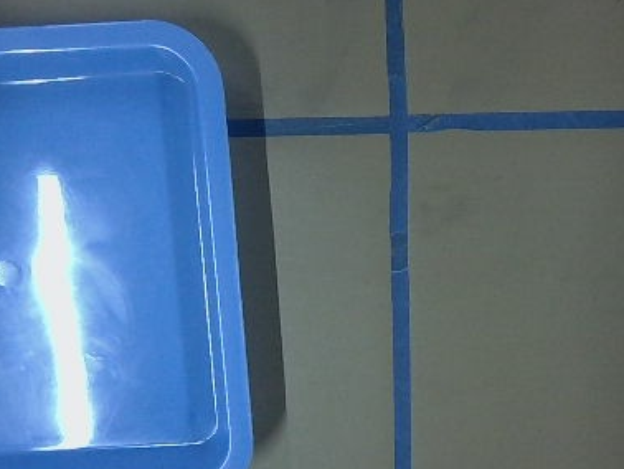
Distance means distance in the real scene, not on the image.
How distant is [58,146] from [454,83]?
0.227 metres

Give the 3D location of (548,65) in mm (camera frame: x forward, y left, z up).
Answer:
(417, -133, 95)

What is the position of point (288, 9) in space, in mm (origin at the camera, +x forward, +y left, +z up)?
(426, 13, 125)

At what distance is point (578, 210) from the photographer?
42.8cm

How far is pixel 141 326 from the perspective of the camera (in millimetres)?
461

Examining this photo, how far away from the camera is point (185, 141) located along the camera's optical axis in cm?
44.2

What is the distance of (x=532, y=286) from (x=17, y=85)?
1.031ft

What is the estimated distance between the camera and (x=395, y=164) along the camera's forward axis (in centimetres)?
43.4

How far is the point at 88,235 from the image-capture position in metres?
0.456

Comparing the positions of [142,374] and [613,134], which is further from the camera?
[142,374]

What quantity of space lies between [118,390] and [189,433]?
0.049 meters

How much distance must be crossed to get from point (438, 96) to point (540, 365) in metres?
0.171

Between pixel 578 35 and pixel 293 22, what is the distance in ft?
0.525

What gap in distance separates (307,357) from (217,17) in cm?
20.1

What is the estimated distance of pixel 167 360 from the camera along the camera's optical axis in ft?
1.519

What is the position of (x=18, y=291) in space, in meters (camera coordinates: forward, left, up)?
(0.465, 0.169, -0.033)

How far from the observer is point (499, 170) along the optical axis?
16.90 inches

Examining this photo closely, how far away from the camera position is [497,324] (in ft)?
1.455

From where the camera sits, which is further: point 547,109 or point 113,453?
point 113,453

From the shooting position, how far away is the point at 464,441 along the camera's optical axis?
0.456 meters
